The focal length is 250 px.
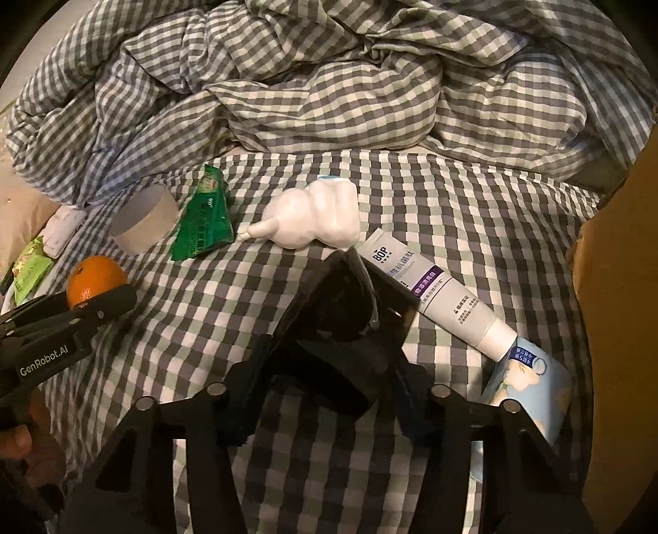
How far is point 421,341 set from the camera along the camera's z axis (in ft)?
0.416

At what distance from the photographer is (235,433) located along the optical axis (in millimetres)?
62

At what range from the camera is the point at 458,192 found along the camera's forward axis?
0.187 meters

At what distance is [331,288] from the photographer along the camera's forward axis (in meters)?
0.102

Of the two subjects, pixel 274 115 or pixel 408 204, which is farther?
pixel 274 115

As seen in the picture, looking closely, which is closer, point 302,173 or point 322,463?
point 322,463

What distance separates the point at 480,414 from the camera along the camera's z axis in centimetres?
6.5

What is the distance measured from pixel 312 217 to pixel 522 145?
0.229 metres

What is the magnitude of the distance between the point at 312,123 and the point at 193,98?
16.1cm

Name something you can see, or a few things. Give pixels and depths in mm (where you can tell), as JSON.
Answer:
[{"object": "light blue packet", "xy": [530, 386], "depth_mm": 84}, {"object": "black glossy case", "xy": [341, 321], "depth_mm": 98}, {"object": "white toothpaste tube", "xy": [435, 294], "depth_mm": 130}, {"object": "brown cardboard box", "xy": [617, 328]}]

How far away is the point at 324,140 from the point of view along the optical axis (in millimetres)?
229

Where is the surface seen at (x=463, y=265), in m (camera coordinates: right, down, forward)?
(0.088, -0.007, 0.150)

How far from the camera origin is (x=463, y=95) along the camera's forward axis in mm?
182

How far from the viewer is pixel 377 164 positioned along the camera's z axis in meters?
0.219

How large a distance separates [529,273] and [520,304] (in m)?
0.029

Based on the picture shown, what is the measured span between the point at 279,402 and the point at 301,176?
18.7 cm

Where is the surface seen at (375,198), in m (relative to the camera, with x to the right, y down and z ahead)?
(0.037, -0.062, 0.196)

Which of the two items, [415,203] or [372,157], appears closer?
[415,203]
